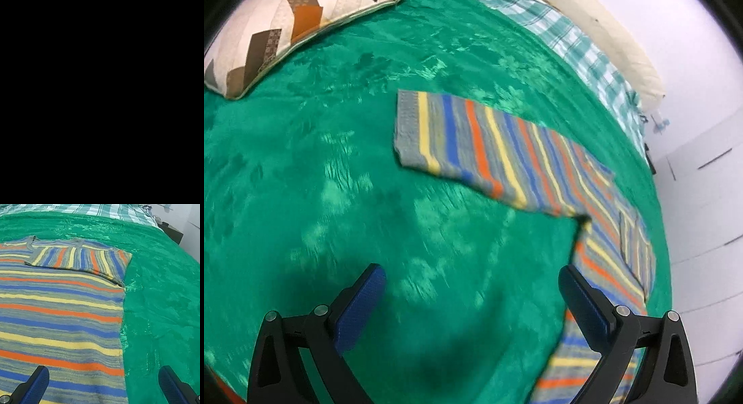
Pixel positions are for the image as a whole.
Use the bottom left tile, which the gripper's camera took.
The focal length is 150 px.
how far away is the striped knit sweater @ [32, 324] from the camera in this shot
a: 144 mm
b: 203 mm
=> b
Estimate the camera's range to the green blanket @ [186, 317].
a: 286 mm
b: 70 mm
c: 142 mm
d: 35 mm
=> a
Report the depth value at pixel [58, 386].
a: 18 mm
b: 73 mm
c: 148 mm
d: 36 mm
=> c
